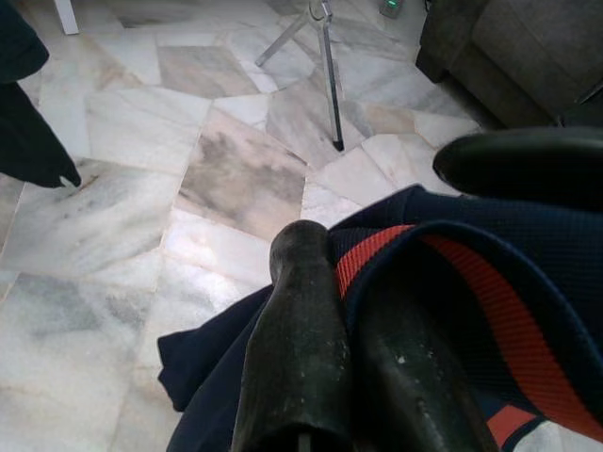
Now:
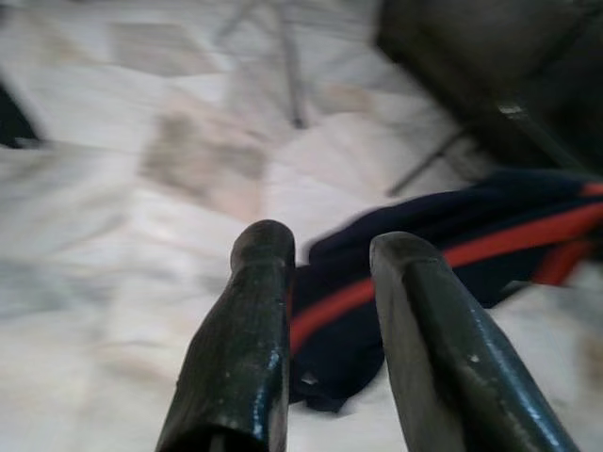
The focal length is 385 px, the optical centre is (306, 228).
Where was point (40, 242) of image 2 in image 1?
[81, 261]
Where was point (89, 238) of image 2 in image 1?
[126, 258]
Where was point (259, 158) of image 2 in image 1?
[298, 180]
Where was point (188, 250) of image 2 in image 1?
[223, 274]
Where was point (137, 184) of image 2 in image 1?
[176, 204]
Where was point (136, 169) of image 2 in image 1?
[176, 190]
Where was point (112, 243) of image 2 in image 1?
[149, 264]
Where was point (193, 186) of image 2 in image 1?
[230, 208]
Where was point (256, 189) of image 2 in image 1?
[293, 212]
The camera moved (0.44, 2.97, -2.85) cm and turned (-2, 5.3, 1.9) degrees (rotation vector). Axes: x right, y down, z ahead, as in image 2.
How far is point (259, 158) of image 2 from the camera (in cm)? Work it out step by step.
In image 1: (298, 180)
Lens distortion: small
With the camera's turn undone = (298, 180) rotated by (2, -5.3, -1.9) degrees = (260, 167)
Parallax in y = 167 - 158 = 9 px, too small to triangulate
Depth ≈ 106.6 cm
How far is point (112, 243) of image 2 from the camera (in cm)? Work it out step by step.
In image 1: (149, 264)
Lens distortion: small
With the camera's turn undone = (149, 264) rotated by (2, -5.3, -1.9) degrees = (107, 258)
Parallax in y = 258 - 243 = 15 px
Pixels from centre = 258 - 228 = 30 px
Depth = (focal length * move down - pixels from centre * move ahead) / parallax = (385 * 2.97 - 30 * (-2.85)) / 15 = (1143.45 - (-85.5)) / 15 = 1228.95 / 15 = 81.9 cm
